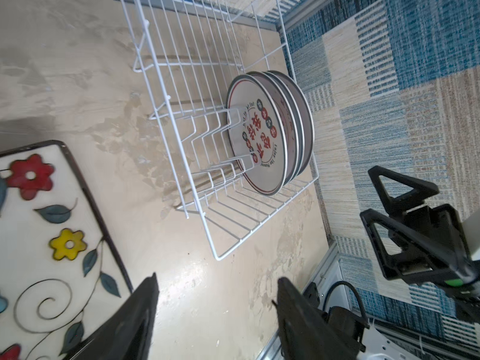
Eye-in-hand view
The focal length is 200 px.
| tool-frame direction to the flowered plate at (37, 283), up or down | down |
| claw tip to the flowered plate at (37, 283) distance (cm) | 23.0 |
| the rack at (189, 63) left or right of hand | left |
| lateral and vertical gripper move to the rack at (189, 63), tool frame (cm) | 5.8 left, 9.3 up |
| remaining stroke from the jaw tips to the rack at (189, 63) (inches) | 15.1 |
